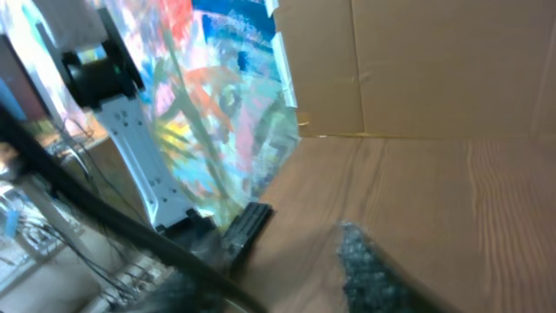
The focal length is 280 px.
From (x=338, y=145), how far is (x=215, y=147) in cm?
54.6

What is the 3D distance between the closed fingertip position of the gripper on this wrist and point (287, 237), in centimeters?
49.5

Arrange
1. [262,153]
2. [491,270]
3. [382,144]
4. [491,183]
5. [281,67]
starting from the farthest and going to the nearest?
[262,153]
[281,67]
[382,144]
[491,183]
[491,270]

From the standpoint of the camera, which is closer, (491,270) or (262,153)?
(491,270)

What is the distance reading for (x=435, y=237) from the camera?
48.9cm

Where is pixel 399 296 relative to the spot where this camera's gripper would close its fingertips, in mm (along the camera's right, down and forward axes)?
(25, -7, -40)

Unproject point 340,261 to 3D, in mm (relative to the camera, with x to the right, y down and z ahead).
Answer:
(115, 186, 494)

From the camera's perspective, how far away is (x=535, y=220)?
0.472 metres

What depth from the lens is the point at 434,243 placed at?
1.572 ft

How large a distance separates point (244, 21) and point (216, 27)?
0.104 m

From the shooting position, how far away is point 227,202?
4.346 feet

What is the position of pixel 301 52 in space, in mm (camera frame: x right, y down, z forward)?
(75, -289, 793)

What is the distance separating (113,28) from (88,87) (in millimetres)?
90

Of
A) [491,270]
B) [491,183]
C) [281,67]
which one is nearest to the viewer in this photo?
[491,270]

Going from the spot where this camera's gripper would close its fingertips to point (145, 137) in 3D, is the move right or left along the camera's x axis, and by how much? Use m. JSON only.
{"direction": "left", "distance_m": 0.183}

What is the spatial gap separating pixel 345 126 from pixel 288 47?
11.22 inches

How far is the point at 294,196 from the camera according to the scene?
26.74 inches

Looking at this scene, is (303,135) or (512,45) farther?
(303,135)

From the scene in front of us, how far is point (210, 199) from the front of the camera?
1.367 meters

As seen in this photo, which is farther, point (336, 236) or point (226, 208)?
point (226, 208)

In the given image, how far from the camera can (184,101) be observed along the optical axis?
110.6 cm

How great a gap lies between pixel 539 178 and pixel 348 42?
50.2 cm

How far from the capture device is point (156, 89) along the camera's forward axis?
3.728 ft

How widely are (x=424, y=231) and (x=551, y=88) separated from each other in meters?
0.428

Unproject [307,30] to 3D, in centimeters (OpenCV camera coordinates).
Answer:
(8.8, -33.3, 75.4)

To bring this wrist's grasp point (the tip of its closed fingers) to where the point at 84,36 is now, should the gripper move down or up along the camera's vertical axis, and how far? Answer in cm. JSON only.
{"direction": "up", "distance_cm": 18.5}

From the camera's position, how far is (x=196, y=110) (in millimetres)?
1108
